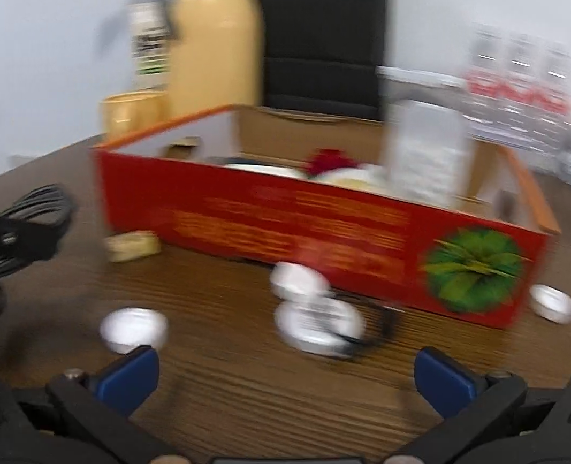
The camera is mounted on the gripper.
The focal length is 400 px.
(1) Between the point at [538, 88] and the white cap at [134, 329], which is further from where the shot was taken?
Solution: point at [538, 88]
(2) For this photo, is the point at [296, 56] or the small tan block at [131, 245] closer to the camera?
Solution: small tan block at [131, 245]
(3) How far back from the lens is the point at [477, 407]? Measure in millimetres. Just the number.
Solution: 70
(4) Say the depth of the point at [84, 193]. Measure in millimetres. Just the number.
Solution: 393
